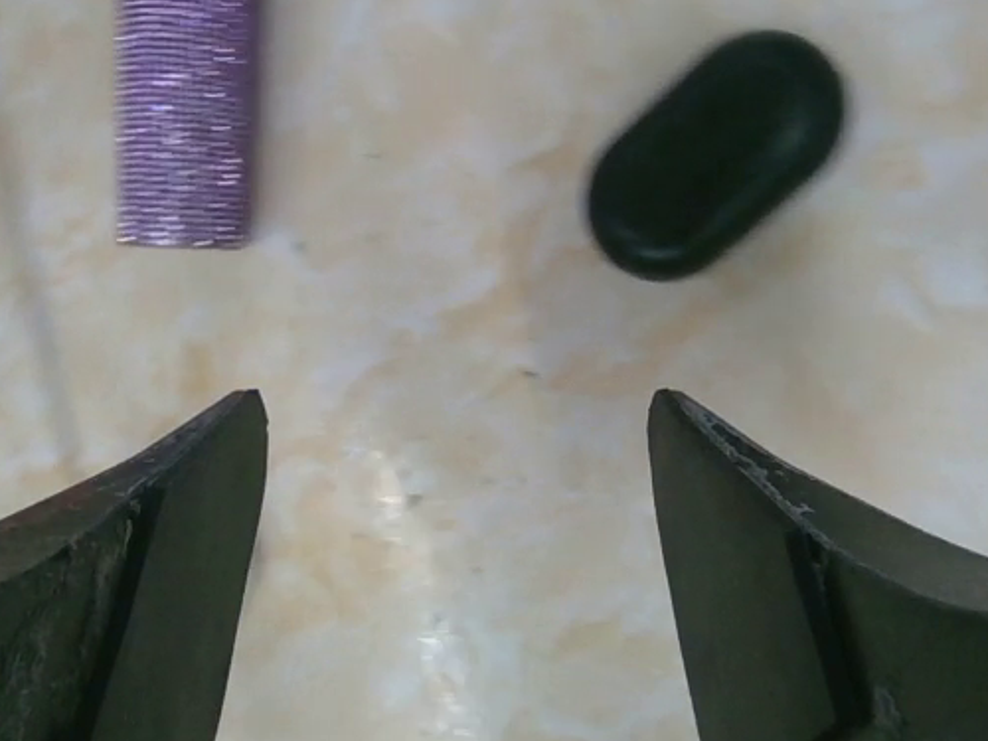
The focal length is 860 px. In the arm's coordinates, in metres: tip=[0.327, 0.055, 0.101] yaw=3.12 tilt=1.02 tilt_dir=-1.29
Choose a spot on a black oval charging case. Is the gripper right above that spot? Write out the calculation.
Black oval charging case: pixel (722, 151)
Spot straight below the gripper: (603, 391)
Gap right in the picture: about 0.036 m
Gap up in the picture: about 0.055 m
Picture right, in the arm's axes = (cos(yaw), sin(yaw)) = (cos(3.12), sin(3.12)) = (-1.000, 0.022)
Picture up, in the arm's axes = (-sin(yaw), cos(yaw)) = (-0.022, -1.000)
Move = gap right * picture right + gap up * picture up = 0.036 * (-1.000, 0.022) + 0.055 * (-0.022, -1.000) = (-0.037, -0.054) m
New position = tip + move = (0.327, 0.055) + (-0.037, -0.054) = (0.290, 0.001) m
Distance to move = sqrt((-0.037)^2 + (-0.054)^2) = 0.065 m
Lined up (within 0.02 m)? 0.065 >= 0.02, so no
